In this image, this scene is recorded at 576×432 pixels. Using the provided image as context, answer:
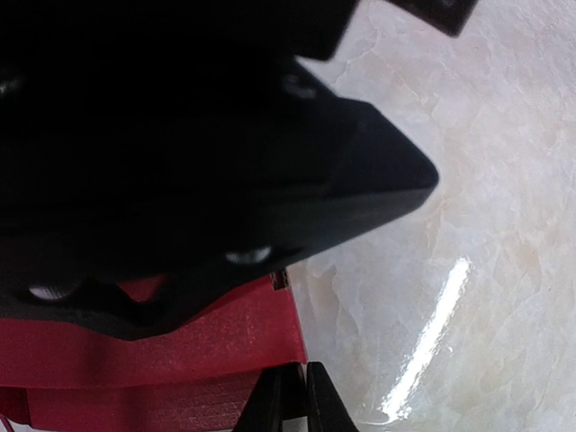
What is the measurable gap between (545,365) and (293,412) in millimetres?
117

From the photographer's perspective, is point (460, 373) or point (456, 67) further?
point (456, 67)

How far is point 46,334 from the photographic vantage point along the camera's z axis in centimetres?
10.5

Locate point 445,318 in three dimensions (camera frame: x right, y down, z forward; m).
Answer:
(0.060, 0.039, 0.107)

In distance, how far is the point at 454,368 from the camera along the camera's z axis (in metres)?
0.102

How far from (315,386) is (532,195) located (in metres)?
0.131

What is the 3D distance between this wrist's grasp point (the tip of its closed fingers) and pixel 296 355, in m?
0.008

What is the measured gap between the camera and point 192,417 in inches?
3.93

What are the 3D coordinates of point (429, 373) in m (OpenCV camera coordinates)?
(0.053, 0.059, 0.102)

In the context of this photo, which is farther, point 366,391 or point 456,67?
point 456,67

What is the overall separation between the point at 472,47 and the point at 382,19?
2.23 inches

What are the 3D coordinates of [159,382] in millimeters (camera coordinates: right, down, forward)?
(-49, 63, 103)

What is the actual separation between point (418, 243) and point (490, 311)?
44 mm

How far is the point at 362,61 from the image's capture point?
13.7 centimetres

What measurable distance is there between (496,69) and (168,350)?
21.2 centimetres

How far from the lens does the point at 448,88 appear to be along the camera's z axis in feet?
0.443

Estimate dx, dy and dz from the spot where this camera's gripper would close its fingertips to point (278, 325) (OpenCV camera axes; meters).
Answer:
(-0.005, -0.014, 0.008)

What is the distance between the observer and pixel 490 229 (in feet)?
0.382

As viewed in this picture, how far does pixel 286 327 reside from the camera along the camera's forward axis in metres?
0.103

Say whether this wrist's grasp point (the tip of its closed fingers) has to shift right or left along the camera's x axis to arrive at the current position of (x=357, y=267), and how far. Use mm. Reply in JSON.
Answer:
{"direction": "right", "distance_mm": 24}

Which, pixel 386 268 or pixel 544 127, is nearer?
pixel 386 268

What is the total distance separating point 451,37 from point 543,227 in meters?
0.115

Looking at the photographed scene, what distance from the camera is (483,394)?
99 millimetres

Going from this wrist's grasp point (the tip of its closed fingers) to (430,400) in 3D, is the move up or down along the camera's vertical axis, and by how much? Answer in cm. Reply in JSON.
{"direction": "down", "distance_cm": 1.9}

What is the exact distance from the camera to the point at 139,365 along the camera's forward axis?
0.104 meters
